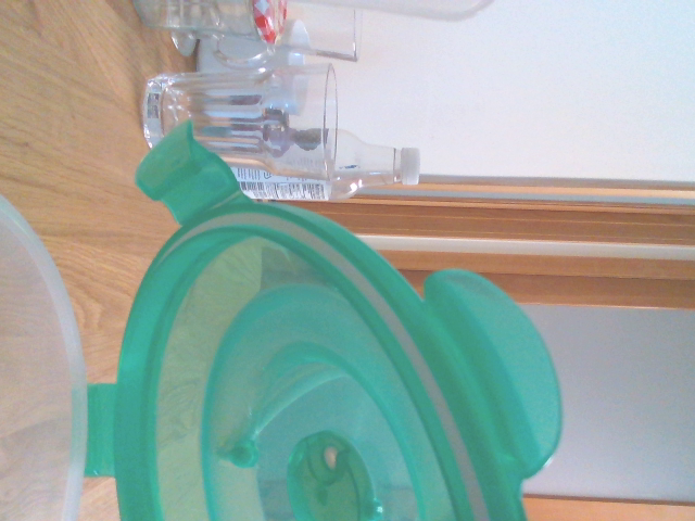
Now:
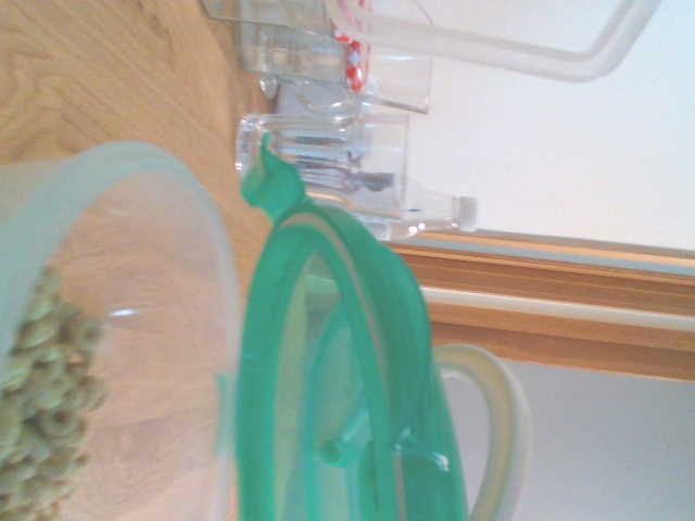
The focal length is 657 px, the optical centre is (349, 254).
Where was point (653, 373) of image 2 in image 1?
[636, 304]
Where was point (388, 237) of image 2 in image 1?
[326, 197]
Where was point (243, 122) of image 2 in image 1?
[151, 84]
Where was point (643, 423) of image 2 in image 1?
[628, 354]
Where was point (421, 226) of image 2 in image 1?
[360, 183]
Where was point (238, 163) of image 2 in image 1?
[146, 130]
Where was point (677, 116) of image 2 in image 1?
[637, 44]
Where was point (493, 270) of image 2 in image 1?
[473, 213]
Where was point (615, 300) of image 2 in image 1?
[595, 234]
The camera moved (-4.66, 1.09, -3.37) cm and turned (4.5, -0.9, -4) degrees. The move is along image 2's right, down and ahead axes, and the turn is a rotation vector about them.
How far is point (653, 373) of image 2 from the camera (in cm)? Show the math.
Match in image 1: (636, 304)
Lens distortion: small
Corrected for the turn = (636, 304) rotated by (-4.5, 0.9, 4) degrees = (645, 378)
Disparity in x = 645 − 653 = -8 px, too small to triangulate
Depth by eye ≈ 269.8 cm
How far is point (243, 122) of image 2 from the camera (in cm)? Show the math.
Match in image 1: (151, 84)
Lens distortion: small
Corrected for the turn = (151, 84) rotated by (-4.5, 0.9, 4) degrees = (176, 126)
Disparity in x = 176 − 243 = -67 px
Pixels from centre = 176 − 349 = -173 px
Depth = (focal length × move right − pixels from centre × move ahead) ÷ disparity = (657 × (-4.66) − (-173) × (-3.37)) ÷ (-67) = (-3061.62 − 583.01) ÷ (-67) = -3644.63 ÷ (-67) = 54.4 cm
